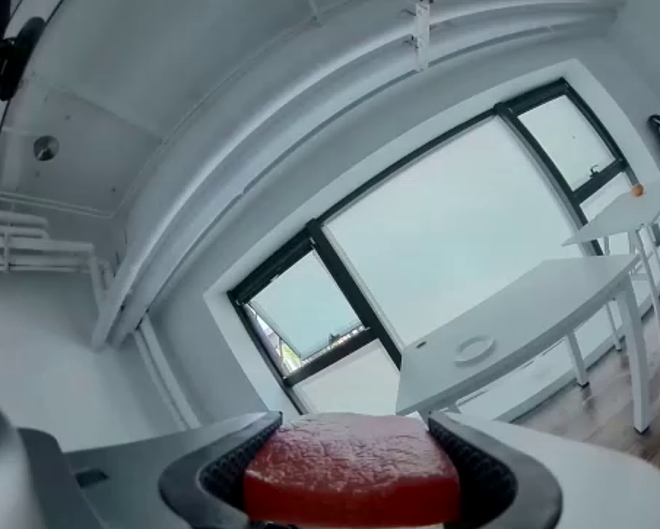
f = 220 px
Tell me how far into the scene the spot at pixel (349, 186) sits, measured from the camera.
Approx. 4.7 feet
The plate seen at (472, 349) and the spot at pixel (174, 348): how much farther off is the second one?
Approx. 3.5 feet
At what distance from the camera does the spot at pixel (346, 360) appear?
Approx. 5.0 feet
